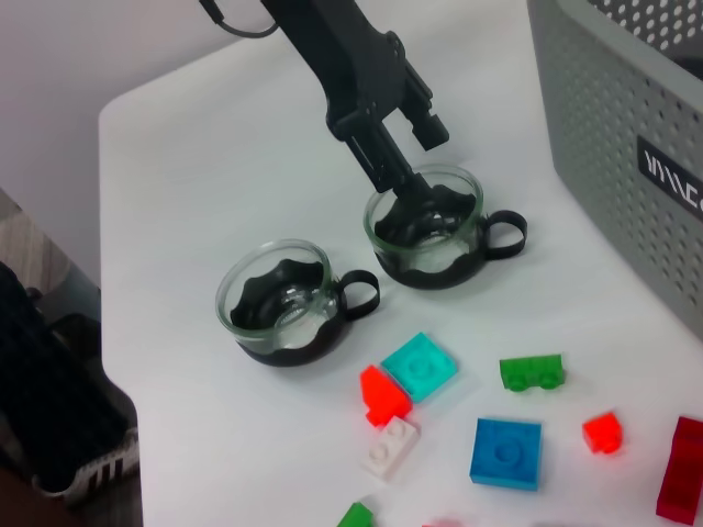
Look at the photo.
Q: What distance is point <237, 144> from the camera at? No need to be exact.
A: I'd say 24 inches.
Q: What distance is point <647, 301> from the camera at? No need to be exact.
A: I'd say 15 inches.
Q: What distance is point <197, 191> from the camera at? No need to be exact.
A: I'd say 23 inches.
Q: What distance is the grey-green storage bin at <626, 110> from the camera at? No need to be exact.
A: I'd say 12 inches.
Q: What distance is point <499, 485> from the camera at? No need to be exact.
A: I'd say 13 inches.
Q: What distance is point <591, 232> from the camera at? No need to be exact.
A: I'd say 16 inches.
